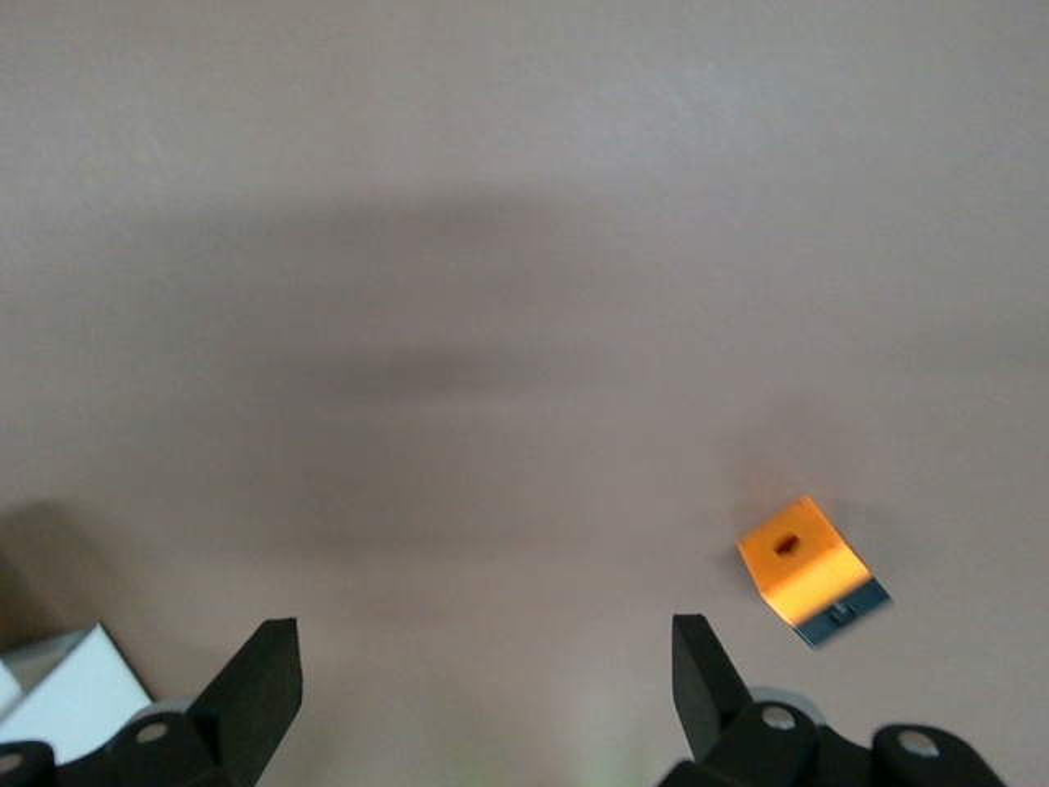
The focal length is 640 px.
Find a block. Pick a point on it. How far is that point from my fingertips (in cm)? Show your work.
Where the fingertips would meet: pixel (486, 627), depth ~ 16.4 cm
Block: pixel (807, 573), depth ~ 46.0 cm
Ahead = object depth - fingertip depth = 46.0 - 16.4 = 29.6 cm
Right of the fingertips ~ 21.4 cm
Down from the fingertips ~ 6.9 cm
Straight-line distance = sqrt(ahead**2 + right**2 + down**2) = sqrt(29.6**2 + 21.4**2 + 6.9**2) = 37.2 cm
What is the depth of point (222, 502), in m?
0.542
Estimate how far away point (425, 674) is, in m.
0.598
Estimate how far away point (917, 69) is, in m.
0.409
